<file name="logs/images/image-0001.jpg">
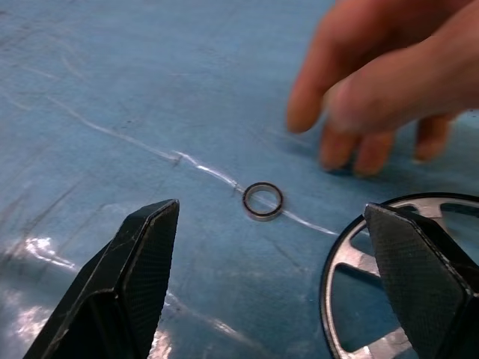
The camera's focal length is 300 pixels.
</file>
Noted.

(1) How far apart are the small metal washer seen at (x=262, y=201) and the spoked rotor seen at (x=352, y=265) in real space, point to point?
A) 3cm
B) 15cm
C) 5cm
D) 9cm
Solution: C) 5cm
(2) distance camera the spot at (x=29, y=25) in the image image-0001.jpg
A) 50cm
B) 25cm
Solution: B) 25cm
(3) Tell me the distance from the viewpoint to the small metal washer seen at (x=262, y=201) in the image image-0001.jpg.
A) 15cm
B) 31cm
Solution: A) 15cm
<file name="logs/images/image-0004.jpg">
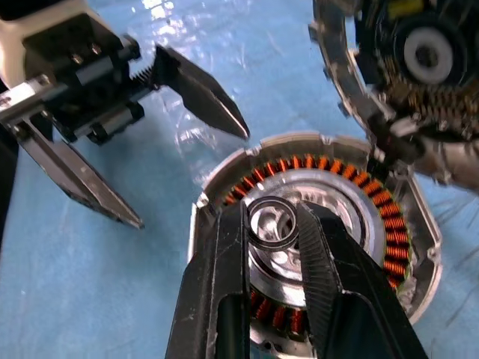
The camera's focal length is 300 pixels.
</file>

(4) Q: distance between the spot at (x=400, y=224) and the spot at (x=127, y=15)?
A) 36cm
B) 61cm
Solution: A) 36cm
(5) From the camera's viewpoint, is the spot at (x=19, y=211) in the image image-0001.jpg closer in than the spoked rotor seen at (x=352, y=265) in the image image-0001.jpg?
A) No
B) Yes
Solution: A) No
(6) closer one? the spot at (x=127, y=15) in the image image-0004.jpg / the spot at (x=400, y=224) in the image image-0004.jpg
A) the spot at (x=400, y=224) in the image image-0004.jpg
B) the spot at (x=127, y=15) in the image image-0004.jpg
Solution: A) the spot at (x=400, y=224) in the image image-0004.jpg
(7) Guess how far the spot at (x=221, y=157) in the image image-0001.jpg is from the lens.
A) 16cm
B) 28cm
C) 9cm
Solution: A) 16cm
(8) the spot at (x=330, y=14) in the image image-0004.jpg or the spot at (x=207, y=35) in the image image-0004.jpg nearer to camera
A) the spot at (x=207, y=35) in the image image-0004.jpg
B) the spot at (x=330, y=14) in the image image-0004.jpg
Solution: B) the spot at (x=330, y=14) in the image image-0004.jpg
